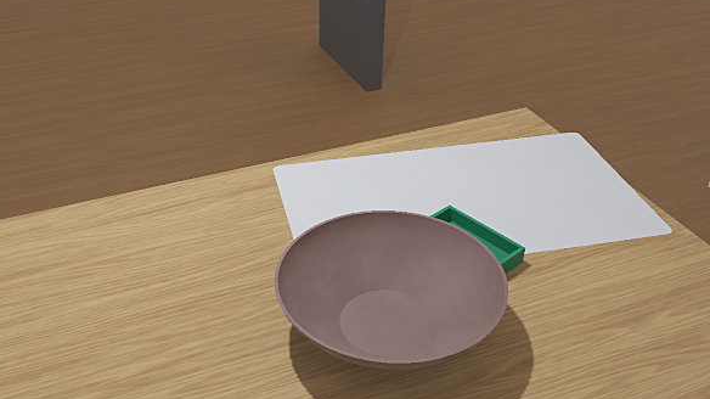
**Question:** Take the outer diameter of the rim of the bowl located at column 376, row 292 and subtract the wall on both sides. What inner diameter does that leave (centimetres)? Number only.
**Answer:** 20.2

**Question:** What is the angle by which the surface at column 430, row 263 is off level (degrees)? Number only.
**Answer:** 40

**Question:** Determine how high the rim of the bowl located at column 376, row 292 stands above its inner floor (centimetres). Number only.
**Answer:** 5.5

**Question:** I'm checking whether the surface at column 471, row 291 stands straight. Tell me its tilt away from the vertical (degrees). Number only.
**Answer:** 48

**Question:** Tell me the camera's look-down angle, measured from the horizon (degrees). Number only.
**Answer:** 34

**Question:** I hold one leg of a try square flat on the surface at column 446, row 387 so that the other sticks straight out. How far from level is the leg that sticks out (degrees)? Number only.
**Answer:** 90

